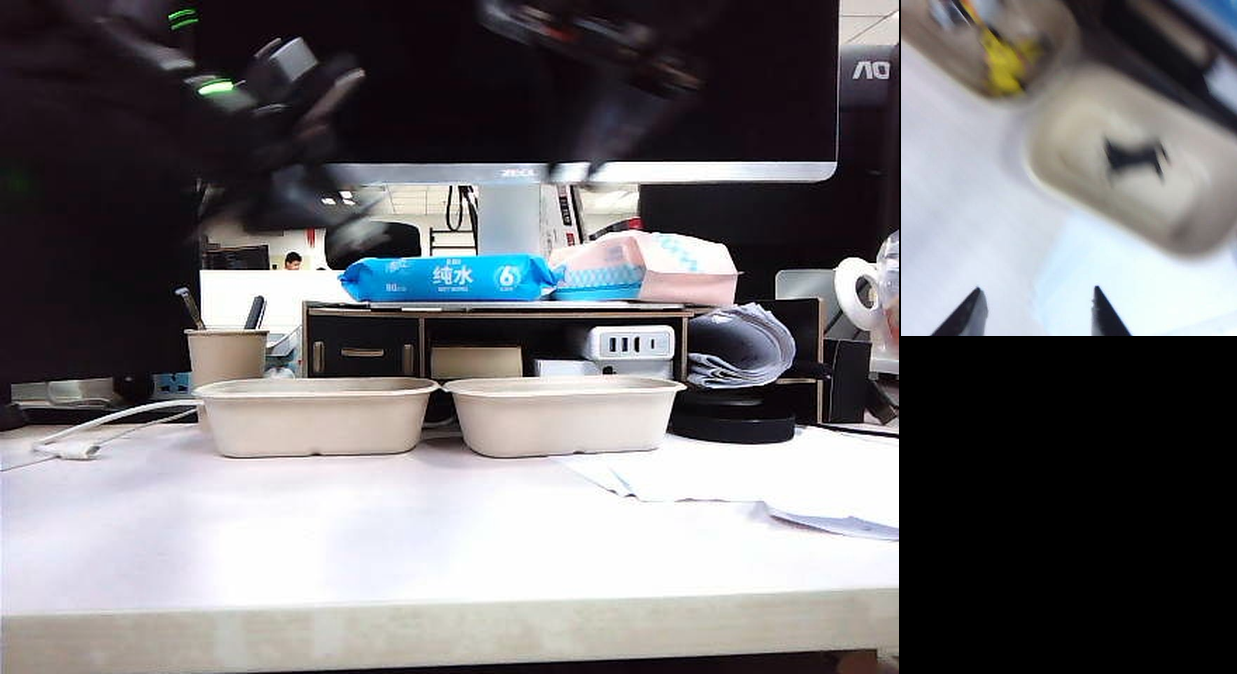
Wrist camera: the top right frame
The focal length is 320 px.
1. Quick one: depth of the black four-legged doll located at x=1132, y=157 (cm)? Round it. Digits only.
29
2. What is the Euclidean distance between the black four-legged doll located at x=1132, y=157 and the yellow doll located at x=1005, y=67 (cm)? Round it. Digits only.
14
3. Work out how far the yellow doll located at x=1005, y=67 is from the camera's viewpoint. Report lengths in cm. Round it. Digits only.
28
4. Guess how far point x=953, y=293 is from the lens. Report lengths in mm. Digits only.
282
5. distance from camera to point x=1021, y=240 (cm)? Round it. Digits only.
29
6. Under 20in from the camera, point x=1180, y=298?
Yes
